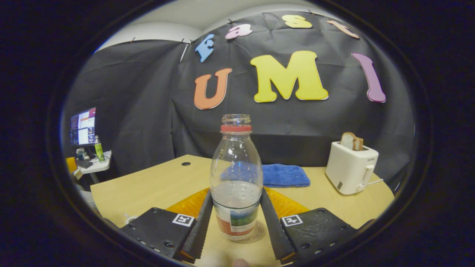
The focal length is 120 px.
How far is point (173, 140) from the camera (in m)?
0.927
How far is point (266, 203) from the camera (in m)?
0.108
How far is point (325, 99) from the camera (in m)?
0.402
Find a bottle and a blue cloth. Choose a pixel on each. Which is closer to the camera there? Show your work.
Bottle: pixel (236, 179), depth ≈ 10.8 cm
Blue cloth: pixel (282, 175), depth ≈ 42.0 cm
Comparison: 10.8 < 42.0
Closer: bottle
